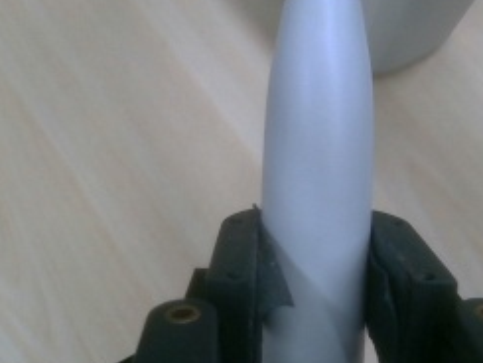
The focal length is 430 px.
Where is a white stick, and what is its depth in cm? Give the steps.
Location: (320, 103)
Edges: (262, 214), (369, 215)
Span in pixels = √((369 - 262)² + (215 - 214)²) = 107 px
Actual span ≈ 2.2 cm
Depth = focal length × actual span / span in pixels = 430 × 2.2 / 107 = 8.8 cm
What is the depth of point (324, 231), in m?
0.085
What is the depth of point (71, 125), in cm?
22.1
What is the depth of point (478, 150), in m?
0.233
